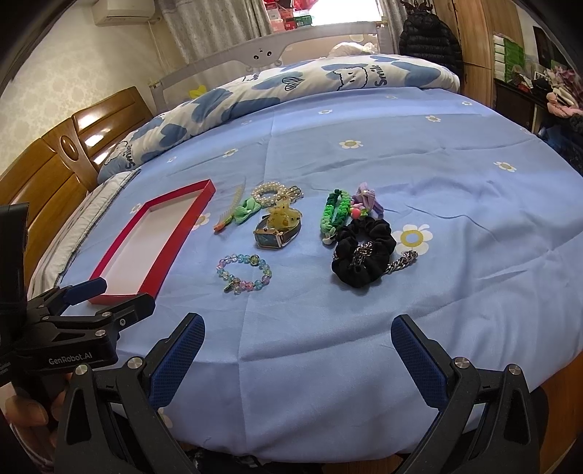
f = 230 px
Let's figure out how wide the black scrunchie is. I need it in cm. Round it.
5
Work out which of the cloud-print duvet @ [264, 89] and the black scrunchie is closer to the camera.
black scrunchie
